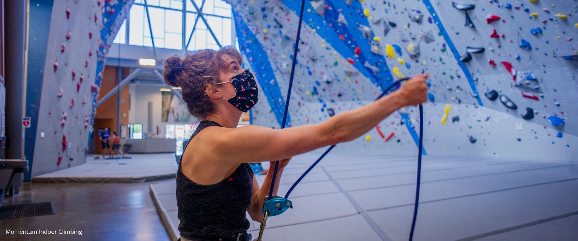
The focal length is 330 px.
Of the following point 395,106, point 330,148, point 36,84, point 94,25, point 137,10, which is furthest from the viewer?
point 137,10

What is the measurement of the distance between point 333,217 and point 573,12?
3.68 meters

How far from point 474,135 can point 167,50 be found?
1316cm

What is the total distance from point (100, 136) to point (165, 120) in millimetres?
8237

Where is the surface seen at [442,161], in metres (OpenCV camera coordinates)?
(2.61, 0.69, 5.58)

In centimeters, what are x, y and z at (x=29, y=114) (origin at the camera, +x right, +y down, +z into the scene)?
(-428, -9, 541)

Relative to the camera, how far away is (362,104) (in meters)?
8.69

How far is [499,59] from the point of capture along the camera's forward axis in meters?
4.96

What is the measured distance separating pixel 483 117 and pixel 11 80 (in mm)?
7322

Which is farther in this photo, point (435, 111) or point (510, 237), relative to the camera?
point (435, 111)

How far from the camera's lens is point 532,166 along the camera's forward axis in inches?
169

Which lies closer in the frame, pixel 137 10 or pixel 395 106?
pixel 395 106

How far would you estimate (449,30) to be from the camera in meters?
5.26

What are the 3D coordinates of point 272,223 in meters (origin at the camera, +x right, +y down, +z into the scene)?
(-0.11, 0.70, 2.24)

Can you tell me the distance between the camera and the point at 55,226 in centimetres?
266

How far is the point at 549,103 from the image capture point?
4.73 metres

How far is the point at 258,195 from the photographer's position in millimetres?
1143

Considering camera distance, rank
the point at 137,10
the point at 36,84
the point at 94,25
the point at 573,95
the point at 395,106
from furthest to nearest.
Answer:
1. the point at 137,10
2. the point at 94,25
3. the point at 36,84
4. the point at 573,95
5. the point at 395,106

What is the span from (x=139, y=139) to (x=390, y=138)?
11.5 meters

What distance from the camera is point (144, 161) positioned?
9242 millimetres

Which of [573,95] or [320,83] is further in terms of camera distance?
[320,83]

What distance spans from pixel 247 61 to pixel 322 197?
7.92 m

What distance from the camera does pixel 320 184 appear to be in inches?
143
